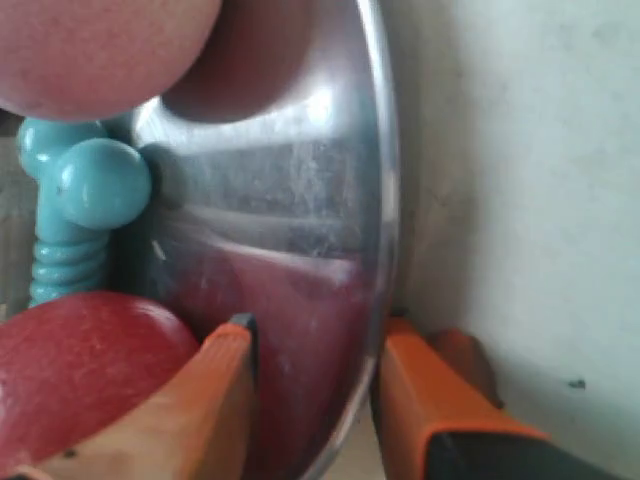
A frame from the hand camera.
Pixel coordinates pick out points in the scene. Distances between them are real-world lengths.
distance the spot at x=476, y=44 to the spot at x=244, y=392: 0.08 m
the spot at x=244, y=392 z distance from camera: 0.10 m
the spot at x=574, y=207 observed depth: 0.09 m
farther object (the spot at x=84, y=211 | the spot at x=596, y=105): the spot at x=84, y=211
